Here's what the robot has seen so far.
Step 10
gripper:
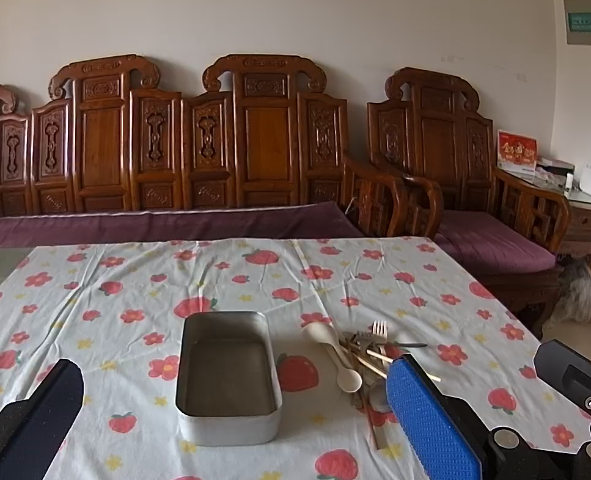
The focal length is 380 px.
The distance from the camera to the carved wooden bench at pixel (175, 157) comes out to 1.472 metres.
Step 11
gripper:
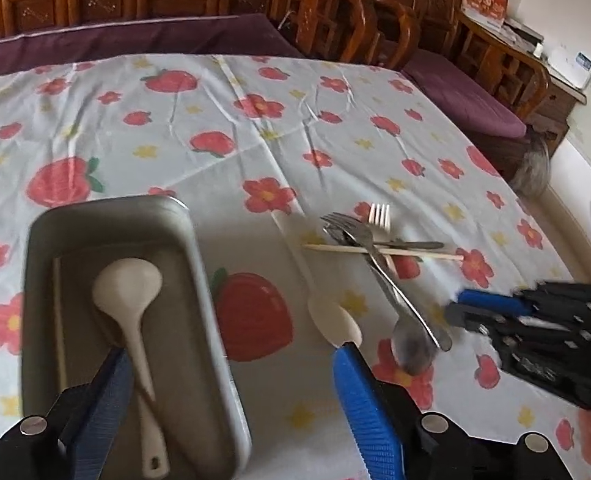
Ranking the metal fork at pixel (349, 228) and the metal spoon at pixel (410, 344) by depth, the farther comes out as the metal fork.
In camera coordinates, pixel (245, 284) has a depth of 0.303 metres.
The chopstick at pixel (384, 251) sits 0.362 metres from the camera.
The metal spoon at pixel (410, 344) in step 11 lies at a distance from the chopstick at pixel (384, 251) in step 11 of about 0.098 metres.
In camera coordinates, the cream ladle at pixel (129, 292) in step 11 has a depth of 0.242 metres.
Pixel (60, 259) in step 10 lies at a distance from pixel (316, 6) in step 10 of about 1.439 metres.
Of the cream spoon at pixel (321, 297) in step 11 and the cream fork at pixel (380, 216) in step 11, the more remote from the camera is the cream fork.
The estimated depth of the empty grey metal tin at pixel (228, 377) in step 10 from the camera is 0.493 metres.
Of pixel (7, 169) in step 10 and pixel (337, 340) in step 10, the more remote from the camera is pixel (7, 169) in step 10.
